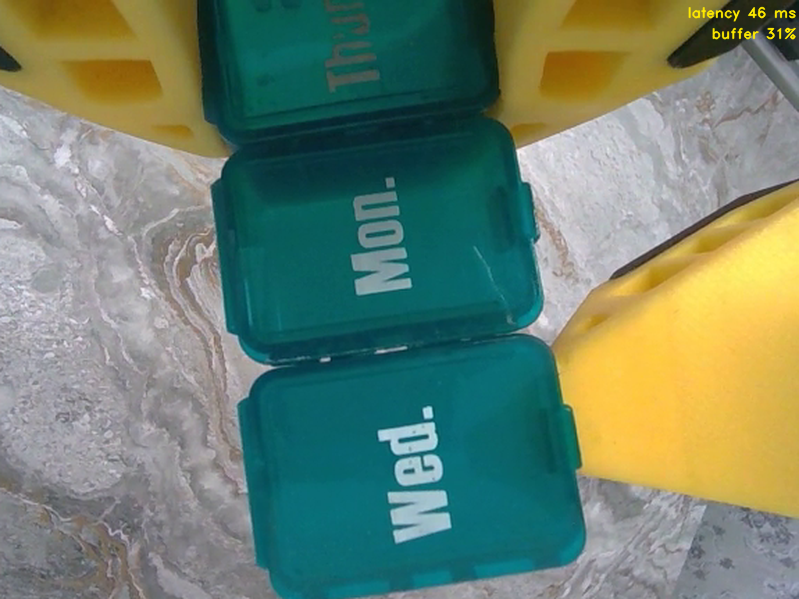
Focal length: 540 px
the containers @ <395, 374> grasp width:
3 cm
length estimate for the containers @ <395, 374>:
4 cm
